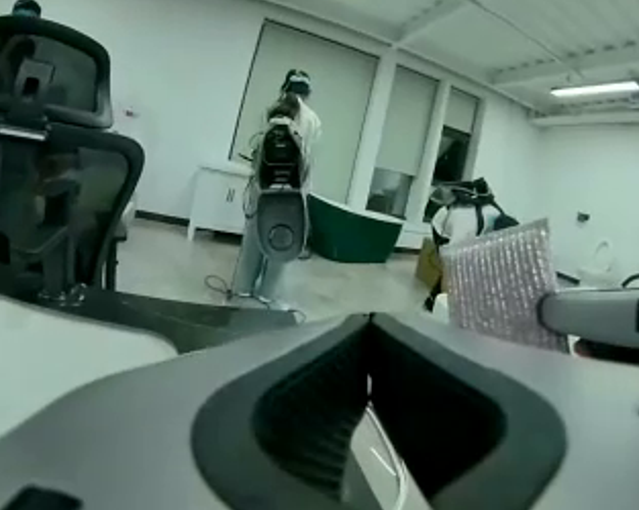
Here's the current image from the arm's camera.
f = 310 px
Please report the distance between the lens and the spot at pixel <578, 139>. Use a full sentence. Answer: The spot at pixel <578, 139> is at a depth of 354 cm.
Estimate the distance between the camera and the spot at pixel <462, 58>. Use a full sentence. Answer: The spot at pixel <462, 58> has a depth from the camera of 332 cm.
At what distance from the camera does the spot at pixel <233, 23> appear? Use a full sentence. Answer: The spot at pixel <233, 23> lies at roughly 286 cm from the camera.
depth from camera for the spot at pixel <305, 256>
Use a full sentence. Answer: Judging by eye, the spot at pixel <305, 256> is 331 cm from the camera.
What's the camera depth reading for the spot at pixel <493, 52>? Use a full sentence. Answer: Seen from the camera, the spot at pixel <493, 52> lies at a depth of 288 cm.
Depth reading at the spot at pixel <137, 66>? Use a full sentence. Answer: The camera's distance to the spot at pixel <137, 66> comes out to 275 cm.
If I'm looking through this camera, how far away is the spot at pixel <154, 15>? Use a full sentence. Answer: The distance from the camera to the spot at pixel <154, 15> is 260 cm.
